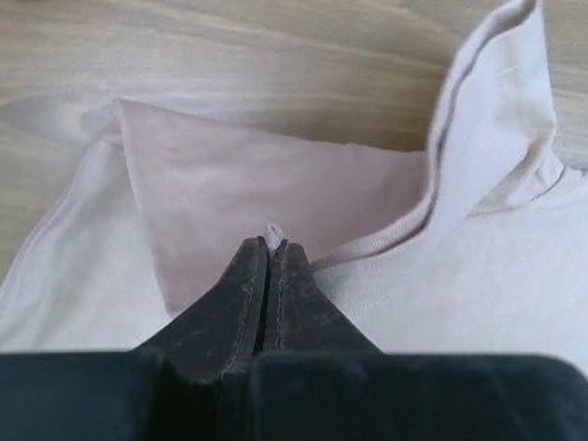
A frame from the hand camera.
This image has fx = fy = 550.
Does the camera see the spot at <455, 433> at a greater distance than the spot at <45, 325>? Answer: Nope
Depth reading at the spot at <260, 102>? Answer: About 241 mm
How far is the spot at <250, 101> from me, looking through this camera? Answer: About 240 mm
Along the viewing direction, how far away is the spot at <151, 175>? Answer: About 235 mm
Give the depth of the spot at <412, 178> relative to the camera. Answer: About 243 mm
the depth at the spot at <103, 183>? Answer: About 241 mm
How distant is the spot at <250, 101> from the spot at <260, 102>? Answer: About 4 mm
